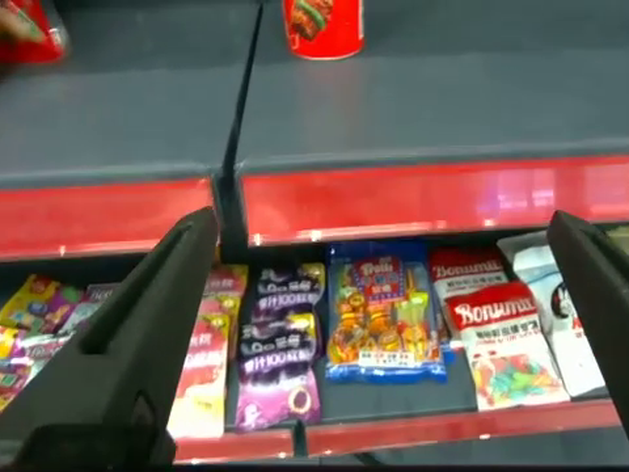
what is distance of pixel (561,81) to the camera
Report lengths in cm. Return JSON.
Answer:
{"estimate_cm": 30.1}
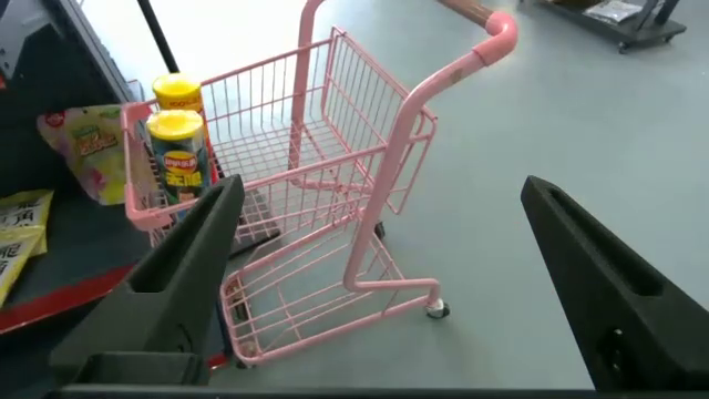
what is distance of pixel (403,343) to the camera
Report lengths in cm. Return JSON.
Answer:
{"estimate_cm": 112.3}
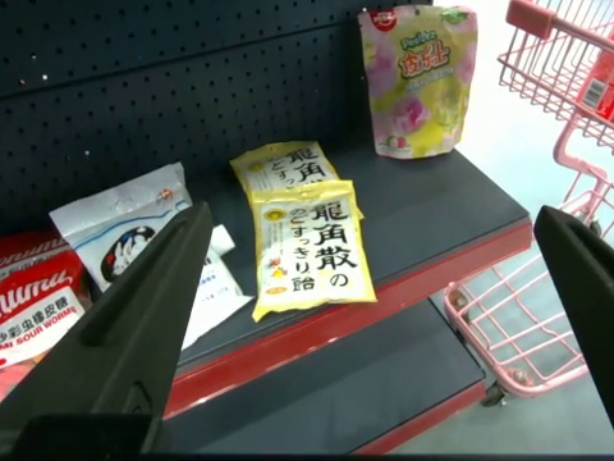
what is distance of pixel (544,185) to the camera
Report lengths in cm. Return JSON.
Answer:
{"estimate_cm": 136.5}
